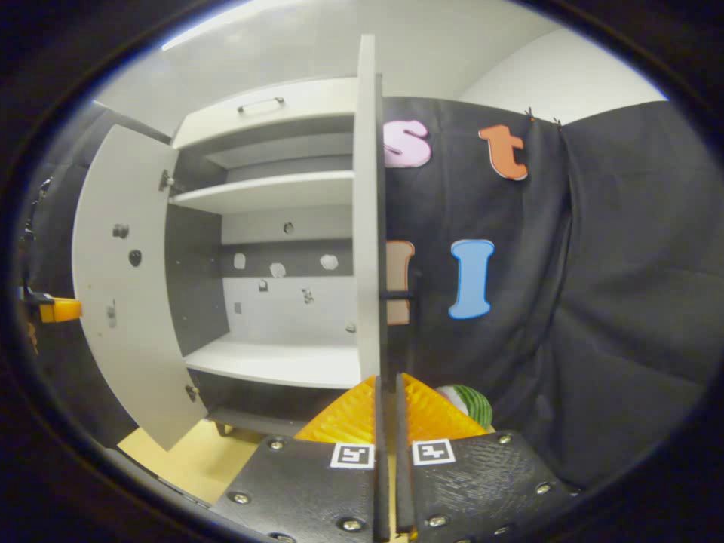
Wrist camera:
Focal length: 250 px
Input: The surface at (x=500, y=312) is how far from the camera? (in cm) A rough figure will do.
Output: About 63 centimeters.
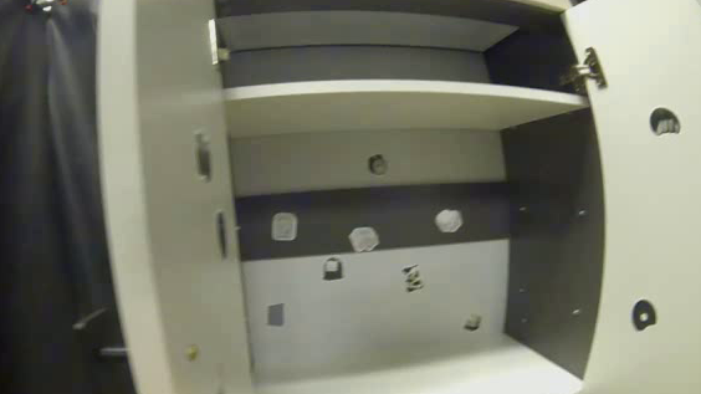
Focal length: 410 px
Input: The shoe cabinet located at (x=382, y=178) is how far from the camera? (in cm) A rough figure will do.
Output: About 53 centimeters.
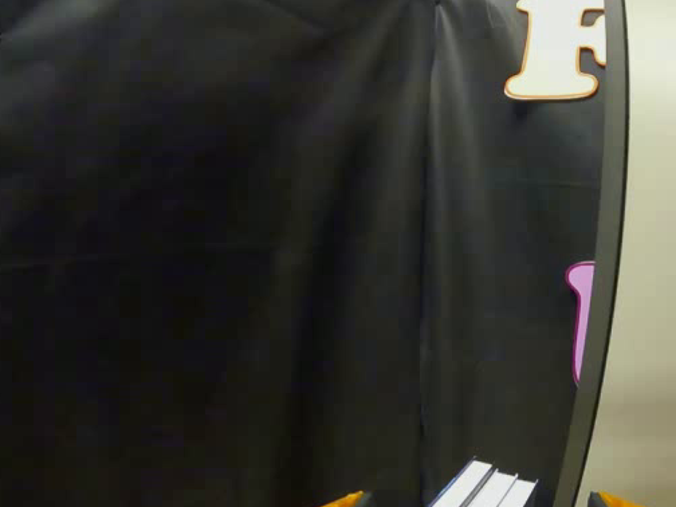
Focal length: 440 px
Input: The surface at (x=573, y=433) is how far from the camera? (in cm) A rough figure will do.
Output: About 25 centimeters.
